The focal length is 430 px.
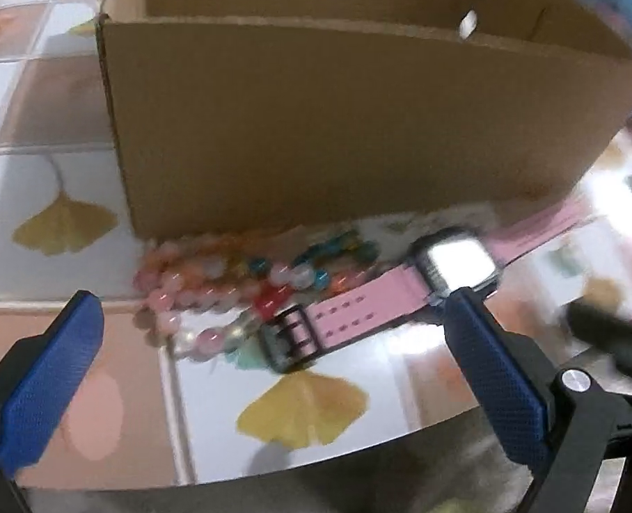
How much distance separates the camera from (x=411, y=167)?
187 mm

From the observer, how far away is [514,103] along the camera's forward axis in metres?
0.168

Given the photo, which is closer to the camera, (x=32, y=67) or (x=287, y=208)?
(x=287, y=208)

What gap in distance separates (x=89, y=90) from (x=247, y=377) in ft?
0.639

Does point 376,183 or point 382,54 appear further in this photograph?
point 376,183

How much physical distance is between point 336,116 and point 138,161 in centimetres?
7.3

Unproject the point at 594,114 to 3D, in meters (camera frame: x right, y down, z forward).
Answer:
(0.161, -0.071, 0.196)

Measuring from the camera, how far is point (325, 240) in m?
0.200

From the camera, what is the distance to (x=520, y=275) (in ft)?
0.702

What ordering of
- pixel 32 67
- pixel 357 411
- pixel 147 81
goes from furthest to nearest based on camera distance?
pixel 32 67 → pixel 357 411 → pixel 147 81

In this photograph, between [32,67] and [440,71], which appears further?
[32,67]

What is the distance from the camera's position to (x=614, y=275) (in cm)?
22.9

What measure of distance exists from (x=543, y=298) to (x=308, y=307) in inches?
5.15

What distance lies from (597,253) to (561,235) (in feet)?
0.106

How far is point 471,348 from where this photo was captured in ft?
0.332

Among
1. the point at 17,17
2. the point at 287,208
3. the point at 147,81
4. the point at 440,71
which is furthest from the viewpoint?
the point at 17,17

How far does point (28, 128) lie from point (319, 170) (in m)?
0.170

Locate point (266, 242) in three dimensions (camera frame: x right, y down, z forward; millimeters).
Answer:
(-22, -6, 194)

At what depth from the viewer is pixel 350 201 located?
0.196 m

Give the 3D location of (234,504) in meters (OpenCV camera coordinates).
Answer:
(-0.027, 0.093, 0.136)

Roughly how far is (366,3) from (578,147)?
0.763 ft

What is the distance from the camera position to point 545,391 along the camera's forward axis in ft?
0.242

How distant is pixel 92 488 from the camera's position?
4.81 inches
